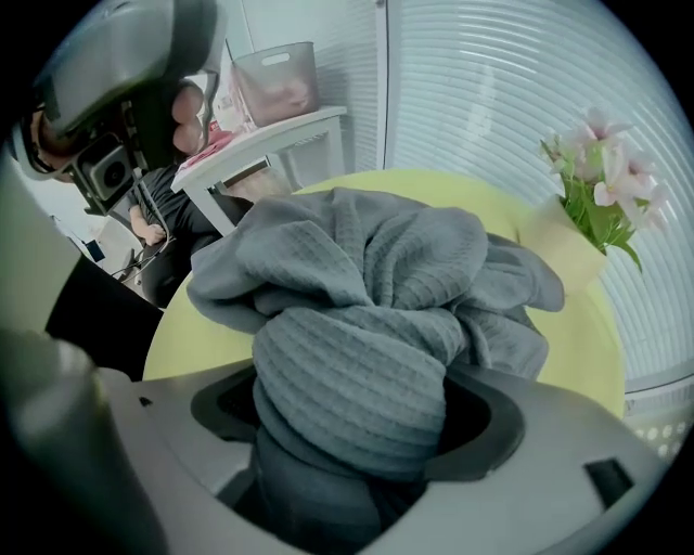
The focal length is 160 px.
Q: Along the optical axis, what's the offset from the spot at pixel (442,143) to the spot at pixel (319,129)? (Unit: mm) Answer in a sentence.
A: It's 116 mm deeper.
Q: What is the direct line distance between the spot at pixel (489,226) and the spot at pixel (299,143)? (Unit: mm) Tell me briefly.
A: 663 mm or so.
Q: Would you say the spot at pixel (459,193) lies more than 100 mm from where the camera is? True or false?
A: True
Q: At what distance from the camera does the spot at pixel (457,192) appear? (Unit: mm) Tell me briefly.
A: About 199 mm.
